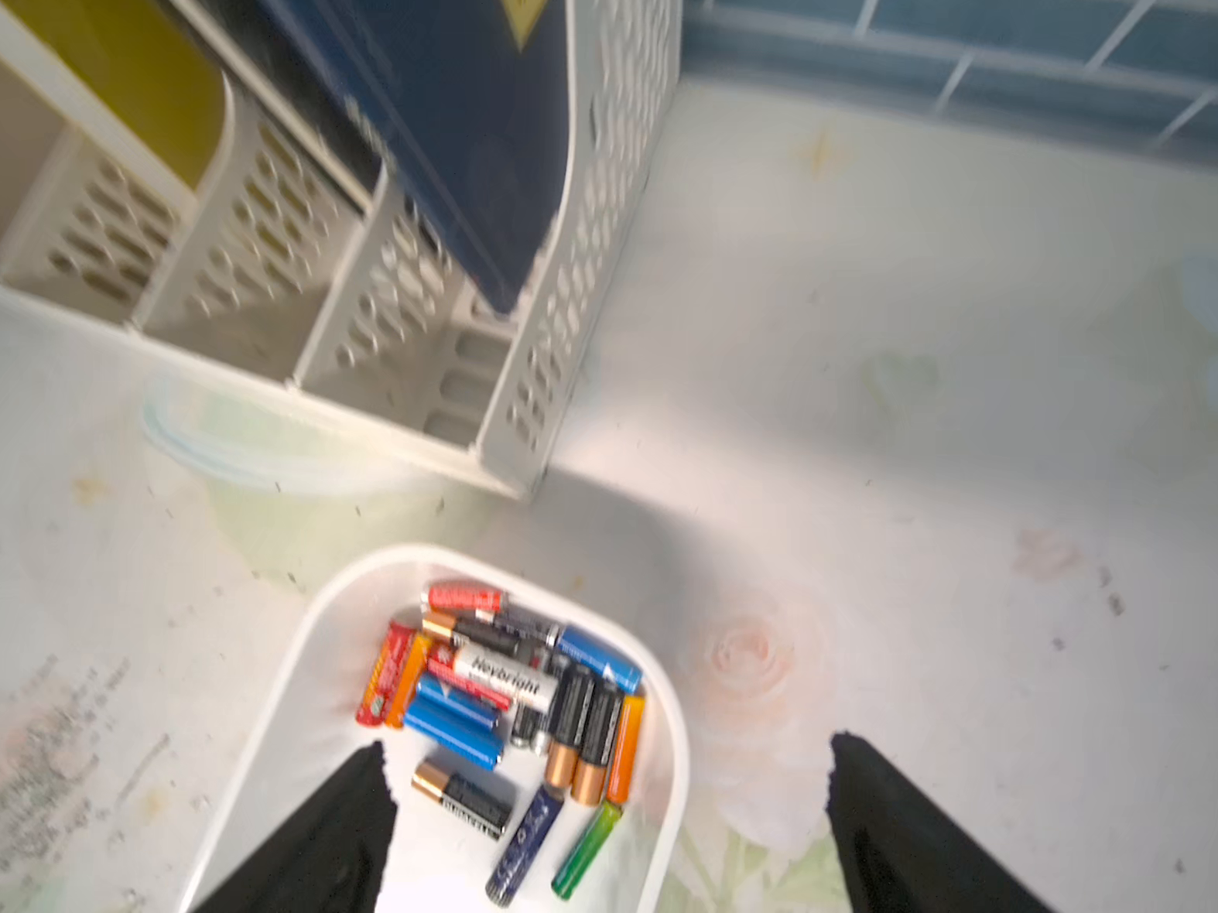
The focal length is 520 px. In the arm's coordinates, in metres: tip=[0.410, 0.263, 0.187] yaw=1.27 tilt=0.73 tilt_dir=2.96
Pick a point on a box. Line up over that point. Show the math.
Box: at (326, 692)
Going straight down, the gripper lands at: (631, 666)
Gap right in the image ≈ -0.142 m
Gap up in the image ≈ -0.011 m
Image right, in the arm's axes = (cos(yaw), sin(yaw)) = (cos(1.27), sin(1.27)) = (0.296, 0.955)
Image up, in the arm's axes = (-sin(yaw), cos(yaw)) = (-0.955, 0.296)
Move = gap right · image right + gap up · image up = -0.142 · (0.296, 0.955) + (-0.011) · (-0.955, 0.296) = (-0.032, -0.139) m
Goal = tip + move = (0.410, 0.263) + (-0.032, -0.139) = (0.378, 0.124) m
Distance to move = √((-0.032)² + (-0.139)²) = 0.143 m
Lined up to begin with (within 0.02 m)? 0.143 ≥ 0.02, so no
